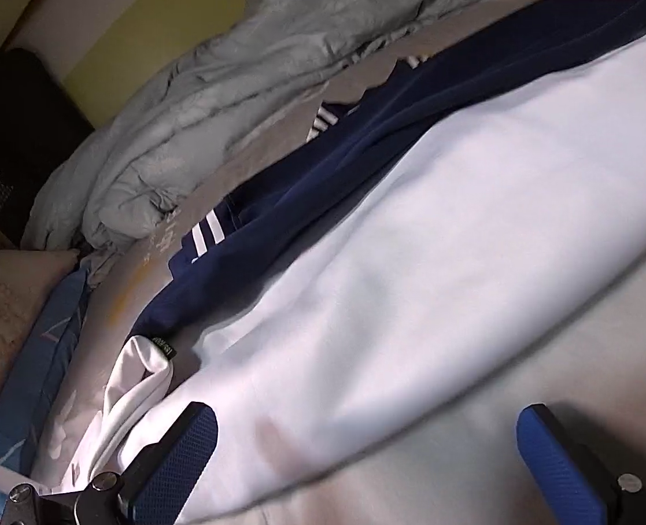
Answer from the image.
1. the depth at the crumpled grey duvet located at (320, 50)?
About 57.1 cm.
2. distance camera the surface at (520, 129)
About 14.5 cm.
3. I need the depth offset of the surface at (115, 381) relative to the bed located at (443, 485), please.
About 9.3 cm.
4. depth from camera for the surface at (193, 214)
About 56.0 cm.
